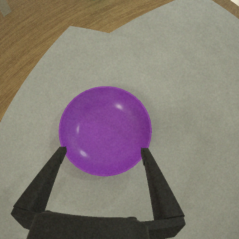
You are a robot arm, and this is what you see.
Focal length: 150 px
Find the depth of the bowl seen at x=104, y=130.
24.9 cm
I want the one farther from the camera, the spot at pixel x=207, y=7 or the spot at pixel x=4, y=121.
the spot at pixel x=207, y=7
I need the depth offset of the spot at pixel x=148, y=20 relative to the spot at pixel x=199, y=127, please.
10.2 cm
Where along the depth axis is the spot at pixel x=216, y=113, counting from the camera?
27.6 cm
Distance of the spot at pixel x=133, y=79 from the lens?
29.0 cm
how far away is the spot at pixel x=208, y=113 from the camera in this shot
27.5 cm
Find the real distance, not the image one, between the spot at pixel x=4, y=121 and the bowl seen at x=104, y=130.
22.3 cm
Can you measure the spot at pixel x=216, y=113 to the spot at pixel x=148, y=20?
31.8 cm
